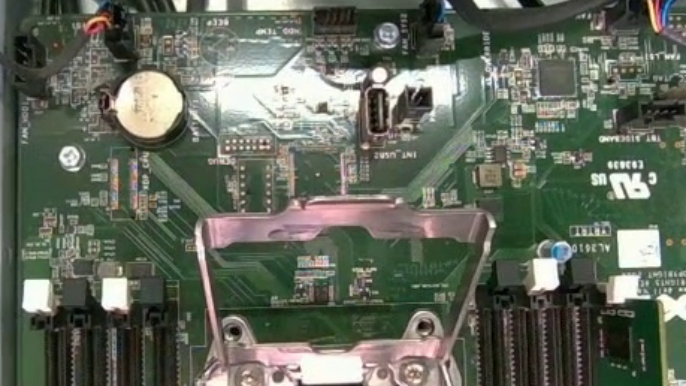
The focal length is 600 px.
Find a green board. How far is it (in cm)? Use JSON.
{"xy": [525, 105], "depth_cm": 18.0}
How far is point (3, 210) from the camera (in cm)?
16.9
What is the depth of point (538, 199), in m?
0.178
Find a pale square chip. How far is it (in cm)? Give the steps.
Pixel: (637, 244)
Edges: (617, 249), (659, 249)
Span in the image = 659 - 617 = 42 px
Real span ≈ 1.3 cm
Distance = focal length × real span / span in the image = 600 × 1.3 / 42 = 18.6 cm
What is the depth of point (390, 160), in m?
0.177
